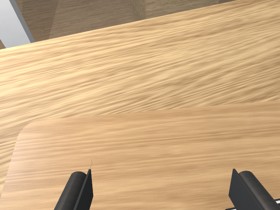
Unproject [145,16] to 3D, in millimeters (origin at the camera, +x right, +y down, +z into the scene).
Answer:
(45, -718, 1681)

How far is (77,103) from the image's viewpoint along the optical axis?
158 millimetres

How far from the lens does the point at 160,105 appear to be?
157 mm

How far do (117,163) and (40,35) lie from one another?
6.161ft

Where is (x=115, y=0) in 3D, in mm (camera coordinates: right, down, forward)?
(-242, -1041, 2058)

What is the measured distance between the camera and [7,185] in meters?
0.122

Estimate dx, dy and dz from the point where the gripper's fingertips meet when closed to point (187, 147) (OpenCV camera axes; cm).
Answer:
(2.2, -0.8, 4.1)

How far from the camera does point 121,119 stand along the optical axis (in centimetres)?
15.0

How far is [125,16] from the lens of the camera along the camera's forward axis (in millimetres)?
1896

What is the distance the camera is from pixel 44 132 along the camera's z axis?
0.143 metres

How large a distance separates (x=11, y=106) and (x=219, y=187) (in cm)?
15.5

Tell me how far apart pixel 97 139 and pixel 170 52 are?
10.7 cm

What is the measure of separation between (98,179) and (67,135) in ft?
0.128

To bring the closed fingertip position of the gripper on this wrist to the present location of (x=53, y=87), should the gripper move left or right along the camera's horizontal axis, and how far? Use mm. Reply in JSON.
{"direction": "left", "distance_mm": 80}

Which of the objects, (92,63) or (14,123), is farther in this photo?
(92,63)

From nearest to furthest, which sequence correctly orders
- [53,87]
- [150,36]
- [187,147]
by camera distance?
[187,147], [53,87], [150,36]

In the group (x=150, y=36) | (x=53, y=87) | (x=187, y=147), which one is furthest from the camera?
(x=150, y=36)

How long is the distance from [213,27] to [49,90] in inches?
6.84

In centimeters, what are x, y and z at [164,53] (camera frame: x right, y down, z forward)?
(2.3, -4.8, 19.3)

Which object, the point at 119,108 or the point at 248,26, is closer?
the point at 119,108

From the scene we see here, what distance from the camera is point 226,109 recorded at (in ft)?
0.509

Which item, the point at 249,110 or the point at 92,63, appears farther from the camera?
the point at 92,63

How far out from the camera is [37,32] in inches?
68.67

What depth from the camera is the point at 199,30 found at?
8.47 inches

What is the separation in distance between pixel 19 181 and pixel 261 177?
0.147 m

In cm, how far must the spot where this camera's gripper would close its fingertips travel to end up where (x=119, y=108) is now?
7.3
